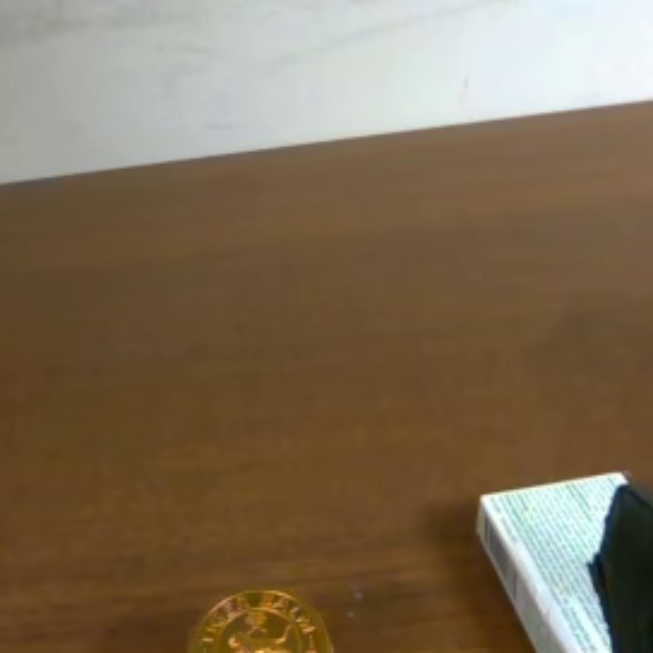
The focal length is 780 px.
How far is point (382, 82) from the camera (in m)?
0.590
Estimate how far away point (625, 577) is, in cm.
9.0
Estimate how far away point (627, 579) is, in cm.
8.9
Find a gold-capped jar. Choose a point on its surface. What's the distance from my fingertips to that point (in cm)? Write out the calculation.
Where the fingertips would meet: pixel (224, 532), depth ~ 9.5 cm
Gold-capped jar: pixel (262, 646), depth ~ 20.5 cm
Forward = object depth - fingertip depth = 20.5 - 9.5 = 11.0 cm
Right of the fingertips ~ 0.9 cm
Down from the fingertips ~ 6.9 cm
Distance = sqrt(forward**2 + right**2 + down**2) = sqrt(11.0**2 + 0.9**2 + 6.9**2) = 13.0 cm
